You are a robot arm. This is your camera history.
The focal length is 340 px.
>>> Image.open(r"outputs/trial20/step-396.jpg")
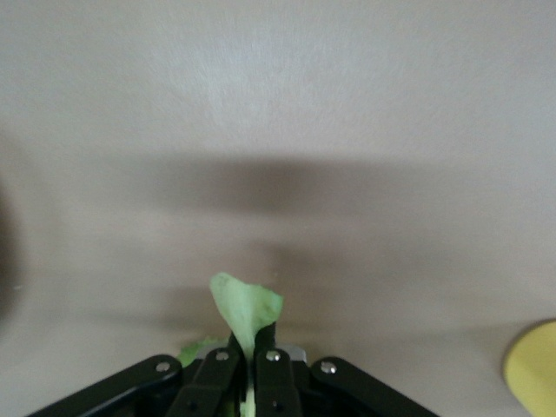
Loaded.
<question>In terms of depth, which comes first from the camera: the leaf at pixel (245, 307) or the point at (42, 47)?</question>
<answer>the leaf at pixel (245, 307)</answer>
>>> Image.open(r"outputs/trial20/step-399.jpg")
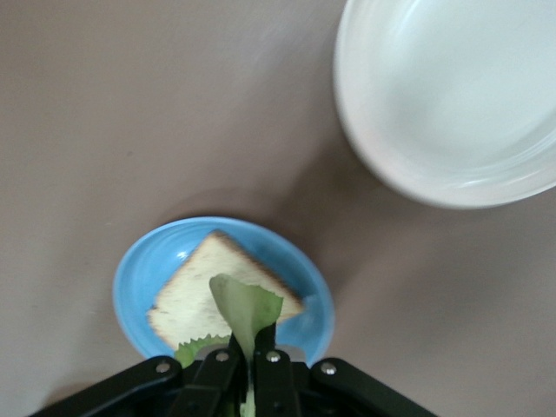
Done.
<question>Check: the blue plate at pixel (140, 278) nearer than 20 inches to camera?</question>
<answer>yep</answer>
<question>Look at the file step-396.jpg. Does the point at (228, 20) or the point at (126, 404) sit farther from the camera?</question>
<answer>the point at (228, 20)</answer>
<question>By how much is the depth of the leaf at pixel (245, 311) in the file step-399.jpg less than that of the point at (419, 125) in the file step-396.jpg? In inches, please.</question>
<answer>1.5 inches</answer>
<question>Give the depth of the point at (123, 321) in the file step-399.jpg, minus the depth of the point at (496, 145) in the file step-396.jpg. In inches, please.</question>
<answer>5.7 inches</answer>
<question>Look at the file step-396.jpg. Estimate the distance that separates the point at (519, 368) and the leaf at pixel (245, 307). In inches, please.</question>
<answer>7.1 inches</answer>
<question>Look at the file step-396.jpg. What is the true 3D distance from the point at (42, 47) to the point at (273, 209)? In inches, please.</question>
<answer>5.9 inches</answer>
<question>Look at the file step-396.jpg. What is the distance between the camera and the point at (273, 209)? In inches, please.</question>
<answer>7.6 inches</answer>
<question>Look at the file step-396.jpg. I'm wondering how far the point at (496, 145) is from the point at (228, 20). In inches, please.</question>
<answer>6.3 inches</answer>
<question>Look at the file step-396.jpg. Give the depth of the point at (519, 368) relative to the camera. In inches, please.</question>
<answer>7.9 inches</answer>
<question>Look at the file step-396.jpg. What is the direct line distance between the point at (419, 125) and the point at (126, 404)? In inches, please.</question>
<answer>7.1 inches</answer>
